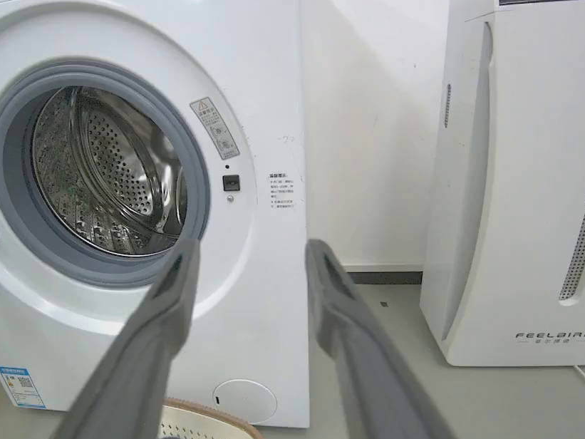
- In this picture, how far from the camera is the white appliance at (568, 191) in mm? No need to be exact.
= 597
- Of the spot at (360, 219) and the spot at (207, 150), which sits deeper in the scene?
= spot at (360, 219)
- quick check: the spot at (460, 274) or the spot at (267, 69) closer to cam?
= spot at (267, 69)
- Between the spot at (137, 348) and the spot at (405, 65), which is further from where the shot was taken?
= spot at (405, 65)
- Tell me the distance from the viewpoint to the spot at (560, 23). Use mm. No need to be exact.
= 516
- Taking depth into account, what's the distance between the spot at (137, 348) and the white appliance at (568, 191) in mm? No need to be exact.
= 704
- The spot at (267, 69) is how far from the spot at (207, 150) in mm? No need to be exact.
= 125
